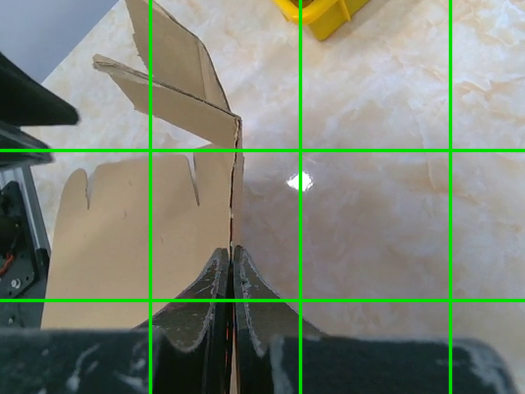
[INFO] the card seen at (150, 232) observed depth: 456 mm
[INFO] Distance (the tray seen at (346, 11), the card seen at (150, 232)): 327 mm
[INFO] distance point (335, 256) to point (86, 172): 392 mm
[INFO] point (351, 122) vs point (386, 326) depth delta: 67 mm
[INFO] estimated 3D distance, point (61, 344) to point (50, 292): 562 mm
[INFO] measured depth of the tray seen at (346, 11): 406 mm
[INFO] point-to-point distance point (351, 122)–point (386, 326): 199 mm
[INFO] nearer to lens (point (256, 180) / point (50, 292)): Point (256, 180)
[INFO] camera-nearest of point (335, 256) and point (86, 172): Point (335, 256)
